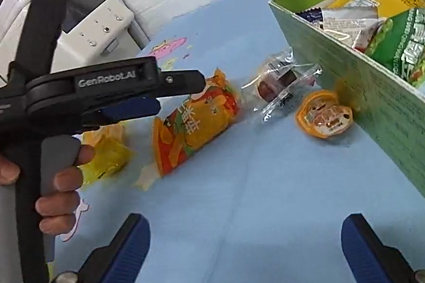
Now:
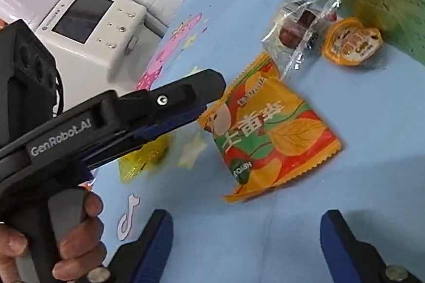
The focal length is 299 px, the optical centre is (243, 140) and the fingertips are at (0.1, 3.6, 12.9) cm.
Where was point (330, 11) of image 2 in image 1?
[311, 76]
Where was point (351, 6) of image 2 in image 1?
[331, 81]
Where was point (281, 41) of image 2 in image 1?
[258, 92]
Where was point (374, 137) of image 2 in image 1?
[324, 205]
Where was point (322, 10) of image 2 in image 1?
[303, 74]
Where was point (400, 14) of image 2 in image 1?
[376, 108]
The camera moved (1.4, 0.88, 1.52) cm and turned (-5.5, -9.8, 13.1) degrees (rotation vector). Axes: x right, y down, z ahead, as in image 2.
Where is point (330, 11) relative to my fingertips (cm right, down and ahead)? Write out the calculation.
Same point in image 1: (311, 76)
Lens distortion: too large to triangulate
Estimated depth ≈ 18.0 cm
Right of the camera ≈ 5.8 cm
Down from the camera ≈ -8.6 cm
From the fingertips = (right, down, depth) − fingertips = (5.8, -8.6, 18.0) − (0.1, 3.6, 12.9) = (5.7, -12.2, 5.1) cm
Would the fingertips close on that exact spot? no
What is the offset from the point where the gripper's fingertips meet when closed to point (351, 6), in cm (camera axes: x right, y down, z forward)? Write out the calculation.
Same point in image 1: (331, 81)
Lens distortion: too large to triangulate
Estimated depth ≈ 16.3 cm
Right of the camera ≈ 6.6 cm
Down from the camera ≈ -8.3 cm
From the fingertips = (right, down, depth) − fingertips = (6.6, -8.3, 16.3) − (0.1, 3.6, 12.9) = (6.5, -11.9, 3.4) cm
Would the fingertips close on that exact spot? no
